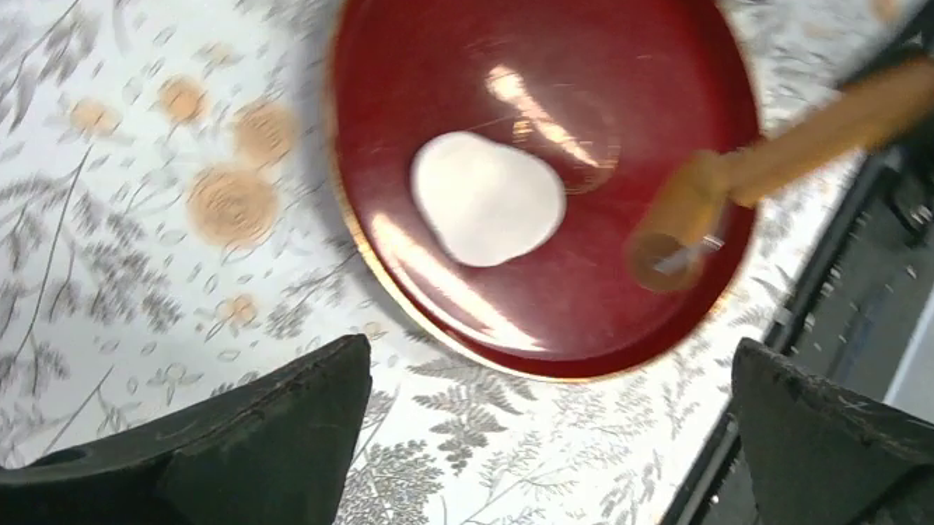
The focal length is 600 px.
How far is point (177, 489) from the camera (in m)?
0.073
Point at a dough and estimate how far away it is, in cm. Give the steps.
Pixel: (488, 191)
Edge pixels: (412, 179), (556, 229)
Apparent size = √((556 - 412)² + (229 - 179)²) = 152 px
Real size ≈ 9.3 cm
Depth = focal length · real size / apparent size = 600 · 9.3 / 152 = 36.7 cm
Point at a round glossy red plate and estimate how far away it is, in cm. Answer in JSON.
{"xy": [541, 39], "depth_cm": 37.9}
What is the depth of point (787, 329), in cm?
47.9
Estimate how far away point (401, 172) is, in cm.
33.6
